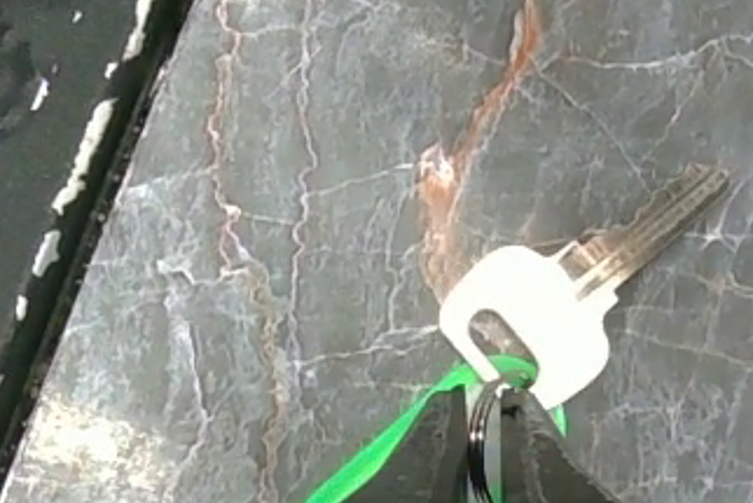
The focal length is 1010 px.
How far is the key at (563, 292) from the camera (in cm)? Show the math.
Actual size ≈ 4.8 cm
Opposite edges: (479, 377), (688, 168)
Size in pixels = √((688 - 479)² + (377 - 168)²) = 296 px
Distance = focal length × actual size / size in pixels = 1010 × 4.8 / 296 = 16.4 cm
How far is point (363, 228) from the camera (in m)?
0.155
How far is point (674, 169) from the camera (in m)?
0.165
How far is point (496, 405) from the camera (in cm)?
15.1
